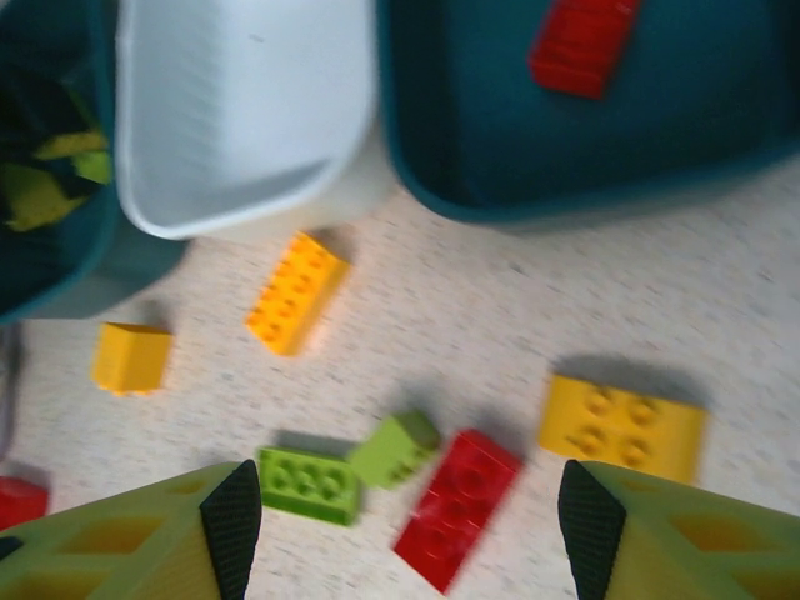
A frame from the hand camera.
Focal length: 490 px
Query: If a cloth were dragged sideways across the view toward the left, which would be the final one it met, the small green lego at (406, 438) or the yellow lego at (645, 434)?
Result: the small green lego
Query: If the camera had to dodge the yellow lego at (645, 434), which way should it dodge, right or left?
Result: left
